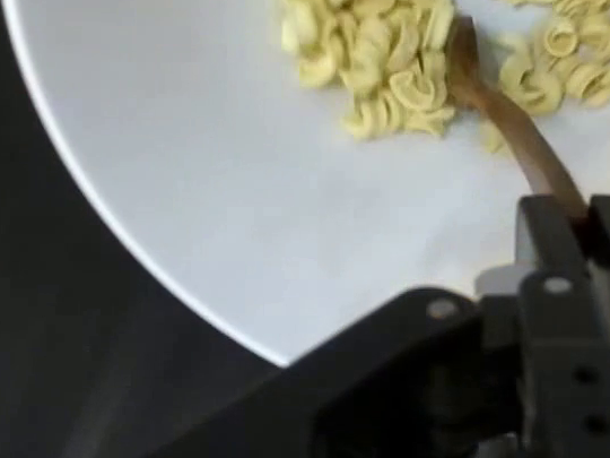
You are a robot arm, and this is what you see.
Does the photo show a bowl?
Yes.
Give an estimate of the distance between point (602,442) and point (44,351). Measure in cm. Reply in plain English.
About 49.5 centimeters apart.
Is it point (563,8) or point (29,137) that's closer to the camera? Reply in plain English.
Point (563,8), I think.
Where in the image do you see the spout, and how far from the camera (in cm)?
I don't see the spout anywhere in the frame.
